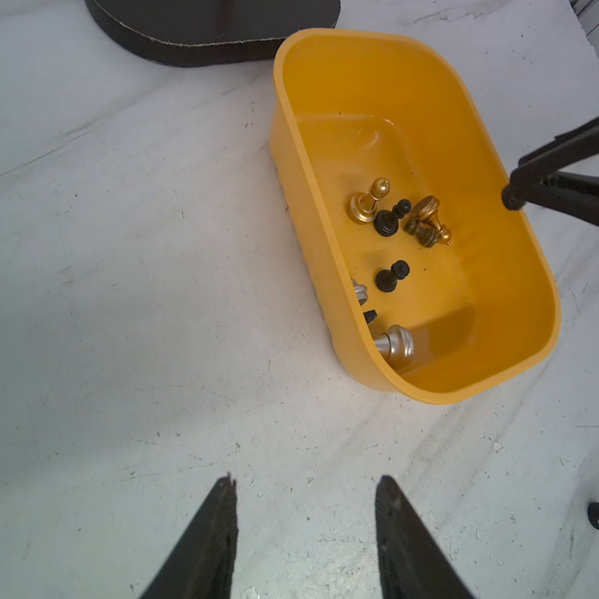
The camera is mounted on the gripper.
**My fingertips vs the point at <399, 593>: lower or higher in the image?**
higher

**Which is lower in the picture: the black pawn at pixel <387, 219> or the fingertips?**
the fingertips

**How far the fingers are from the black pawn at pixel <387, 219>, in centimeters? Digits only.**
21.5

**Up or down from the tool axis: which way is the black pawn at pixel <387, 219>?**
up

